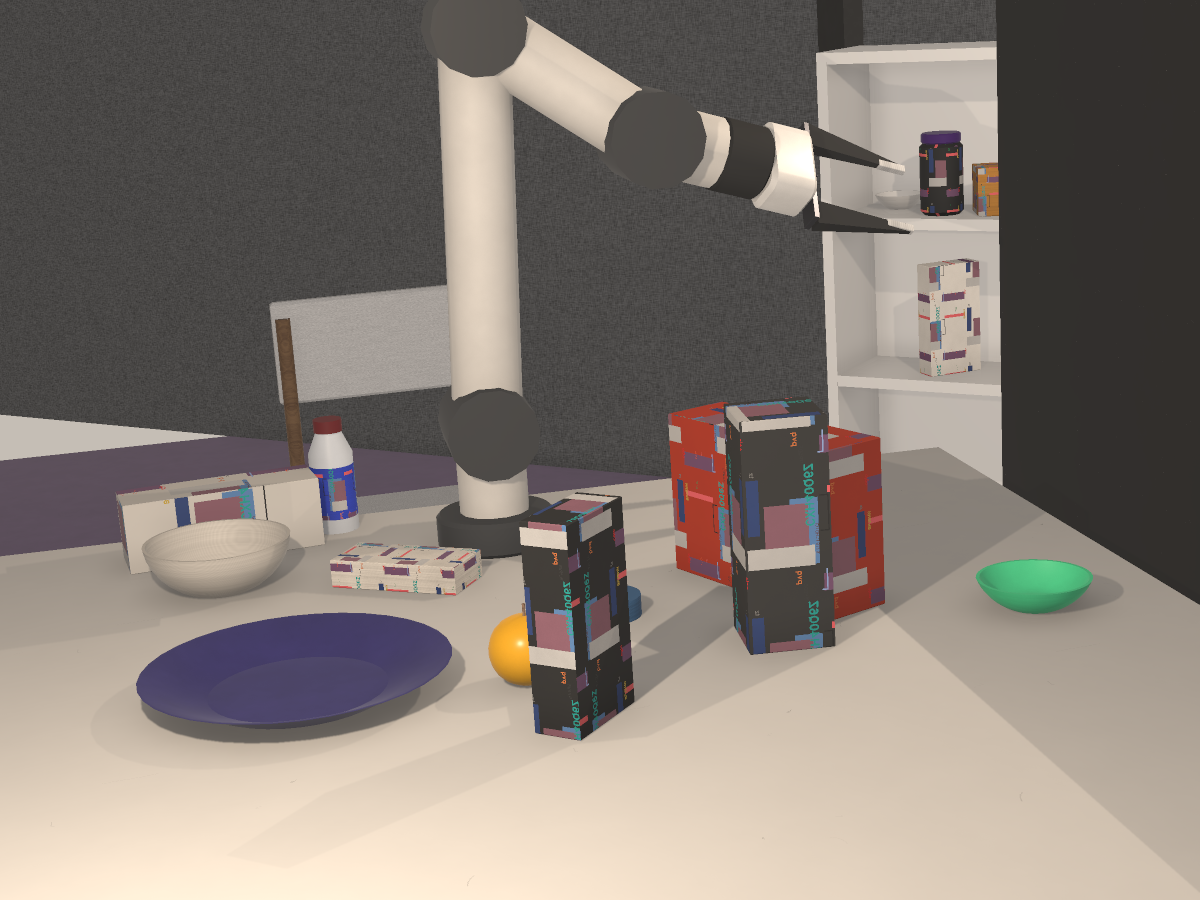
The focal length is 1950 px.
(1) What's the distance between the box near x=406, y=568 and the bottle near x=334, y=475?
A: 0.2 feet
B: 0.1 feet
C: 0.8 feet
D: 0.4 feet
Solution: C
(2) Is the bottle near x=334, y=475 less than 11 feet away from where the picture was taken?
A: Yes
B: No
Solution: A
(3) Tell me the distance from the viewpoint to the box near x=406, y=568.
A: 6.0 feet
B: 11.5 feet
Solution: A
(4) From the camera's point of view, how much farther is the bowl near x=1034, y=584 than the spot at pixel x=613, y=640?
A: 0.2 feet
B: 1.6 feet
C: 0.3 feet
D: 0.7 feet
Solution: D
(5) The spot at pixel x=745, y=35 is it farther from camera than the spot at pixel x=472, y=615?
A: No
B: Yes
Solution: B
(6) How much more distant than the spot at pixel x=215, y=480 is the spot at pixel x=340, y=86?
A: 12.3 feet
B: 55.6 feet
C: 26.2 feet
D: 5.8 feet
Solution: A
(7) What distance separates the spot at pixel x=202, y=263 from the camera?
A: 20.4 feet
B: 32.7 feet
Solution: A
